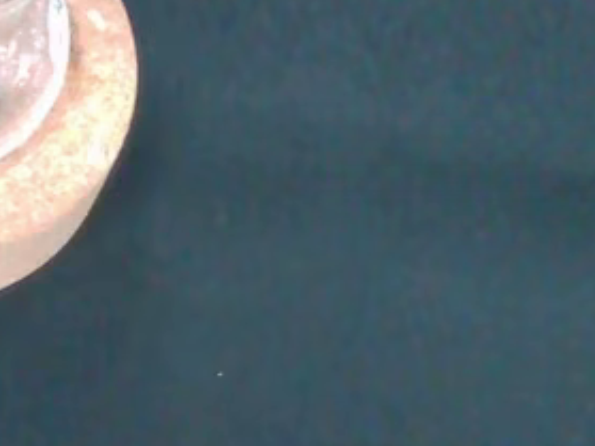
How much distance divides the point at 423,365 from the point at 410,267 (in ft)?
0.072

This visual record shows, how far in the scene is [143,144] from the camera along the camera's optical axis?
272 millimetres

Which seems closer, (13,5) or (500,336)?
(13,5)

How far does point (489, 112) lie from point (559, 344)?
56 mm

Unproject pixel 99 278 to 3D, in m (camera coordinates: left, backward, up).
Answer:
(0.040, -0.258, -0.011)

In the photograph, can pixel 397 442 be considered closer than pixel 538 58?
Yes

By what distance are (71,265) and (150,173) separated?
1.07 inches

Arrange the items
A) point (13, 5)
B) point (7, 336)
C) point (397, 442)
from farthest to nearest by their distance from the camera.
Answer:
point (397, 442), point (7, 336), point (13, 5)

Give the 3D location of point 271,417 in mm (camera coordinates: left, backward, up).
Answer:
(5, -260, -39)

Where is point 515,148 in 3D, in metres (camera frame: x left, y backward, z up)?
(-0.049, -0.304, 0.017)

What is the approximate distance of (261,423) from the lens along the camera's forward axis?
25.9 centimetres

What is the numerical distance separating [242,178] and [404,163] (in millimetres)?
38

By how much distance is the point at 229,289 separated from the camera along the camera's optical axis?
267 millimetres

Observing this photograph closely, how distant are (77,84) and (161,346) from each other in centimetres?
5.5

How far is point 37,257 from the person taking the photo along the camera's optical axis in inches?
9.63

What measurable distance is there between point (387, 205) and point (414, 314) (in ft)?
0.082

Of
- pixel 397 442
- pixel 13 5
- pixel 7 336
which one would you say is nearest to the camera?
pixel 13 5

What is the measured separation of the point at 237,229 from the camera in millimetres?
273

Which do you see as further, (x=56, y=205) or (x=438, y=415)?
(x=438, y=415)

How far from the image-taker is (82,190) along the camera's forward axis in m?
0.233

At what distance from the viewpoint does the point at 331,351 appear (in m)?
0.270

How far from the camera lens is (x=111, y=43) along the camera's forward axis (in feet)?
0.805

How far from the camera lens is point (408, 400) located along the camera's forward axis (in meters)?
0.272
